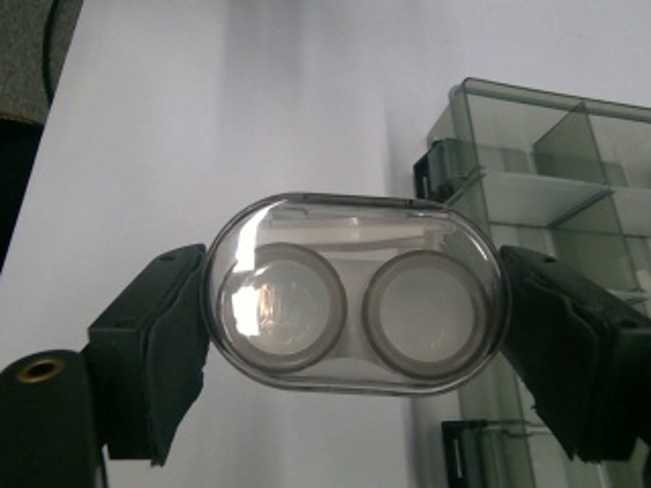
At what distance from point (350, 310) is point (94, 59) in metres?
0.20

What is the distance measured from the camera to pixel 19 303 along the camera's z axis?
0.521 feet

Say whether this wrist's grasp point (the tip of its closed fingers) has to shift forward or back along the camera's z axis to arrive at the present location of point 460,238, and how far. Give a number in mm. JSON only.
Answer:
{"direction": "back", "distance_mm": 31}

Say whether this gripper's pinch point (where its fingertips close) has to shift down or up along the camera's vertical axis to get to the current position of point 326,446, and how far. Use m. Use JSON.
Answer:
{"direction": "down", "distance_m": 0.069}

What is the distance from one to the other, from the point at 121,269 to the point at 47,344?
0.120 ft

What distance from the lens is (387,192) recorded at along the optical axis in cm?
21.6

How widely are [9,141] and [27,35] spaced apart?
928 mm

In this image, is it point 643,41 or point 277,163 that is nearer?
point 277,163

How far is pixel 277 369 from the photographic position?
0.08 m

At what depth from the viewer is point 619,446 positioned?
6.8cm

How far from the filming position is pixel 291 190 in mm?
204

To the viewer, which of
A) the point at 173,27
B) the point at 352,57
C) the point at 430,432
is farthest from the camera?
the point at 352,57

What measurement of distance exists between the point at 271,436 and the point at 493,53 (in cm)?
25.3

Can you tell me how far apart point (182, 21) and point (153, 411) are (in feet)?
0.73

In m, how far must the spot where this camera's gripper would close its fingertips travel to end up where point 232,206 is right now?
0.10

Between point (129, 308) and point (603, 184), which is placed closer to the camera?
point (129, 308)

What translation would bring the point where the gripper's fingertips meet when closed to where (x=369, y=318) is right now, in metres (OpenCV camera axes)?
(0.002, 0.007, -0.034)

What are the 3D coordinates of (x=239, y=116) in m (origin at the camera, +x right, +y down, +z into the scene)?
(-0.042, -0.062, 0.213)

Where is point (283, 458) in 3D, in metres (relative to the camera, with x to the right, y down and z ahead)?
(-0.015, 0.078, 0.160)

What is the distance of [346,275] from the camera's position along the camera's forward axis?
8.0 centimetres

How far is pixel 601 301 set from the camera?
2.76 inches

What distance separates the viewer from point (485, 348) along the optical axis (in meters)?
0.08

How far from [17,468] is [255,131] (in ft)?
0.61

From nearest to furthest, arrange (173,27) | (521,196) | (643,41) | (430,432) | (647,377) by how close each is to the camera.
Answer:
(647,377) → (430,432) → (521,196) → (173,27) → (643,41)

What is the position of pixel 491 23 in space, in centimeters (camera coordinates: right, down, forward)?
(10.7, -14.2, 28.7)

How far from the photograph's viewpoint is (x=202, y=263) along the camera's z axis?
0.09 m

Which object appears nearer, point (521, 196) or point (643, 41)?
point (521, 196)
